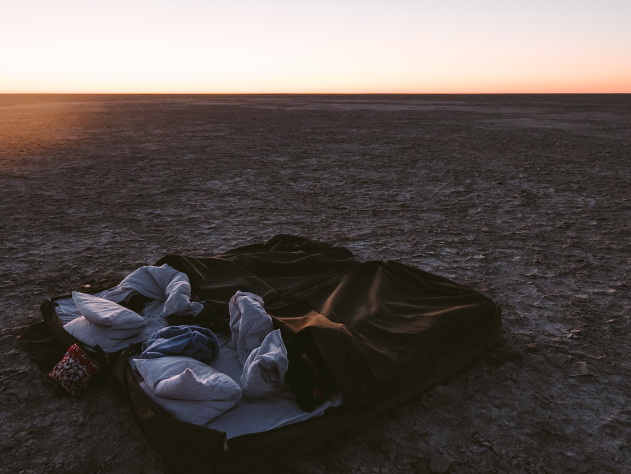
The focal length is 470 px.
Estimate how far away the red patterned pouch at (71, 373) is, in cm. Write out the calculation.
Opposite edges: (87, 354), (60, 385)
True span ≈ 23.4 cm
Span in the image = sqrt((87 - 60)^2 + (385 - 354)^2) = 41 px
Distance from the camera = focal length * true span / span in the image = 470 * 23.4 / 41 = 268.2 cm
